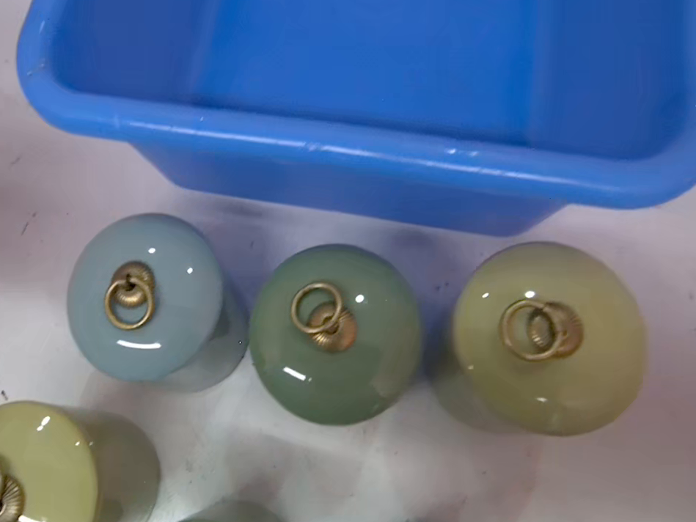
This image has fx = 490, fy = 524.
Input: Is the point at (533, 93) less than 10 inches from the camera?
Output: no
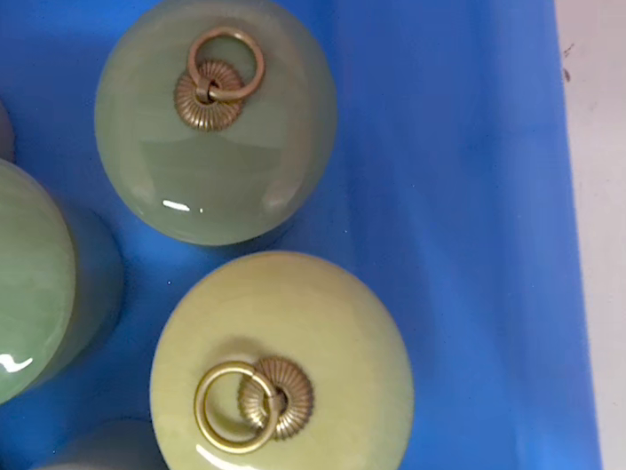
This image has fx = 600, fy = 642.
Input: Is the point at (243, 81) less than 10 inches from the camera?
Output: yes
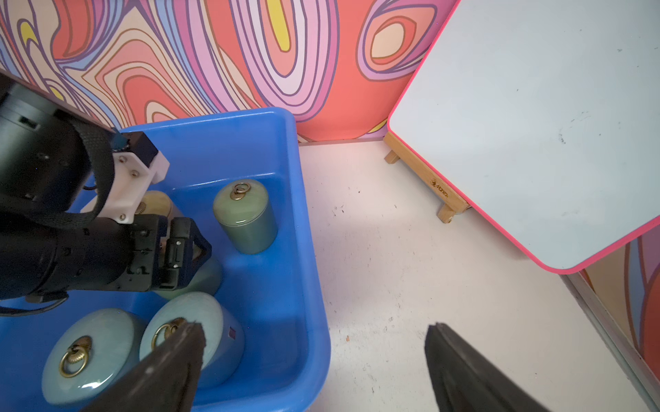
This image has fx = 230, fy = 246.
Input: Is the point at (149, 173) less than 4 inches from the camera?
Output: no
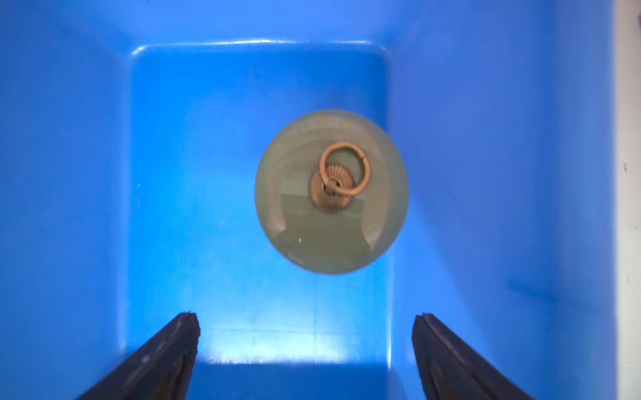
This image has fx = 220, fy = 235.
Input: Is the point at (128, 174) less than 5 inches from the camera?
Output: no
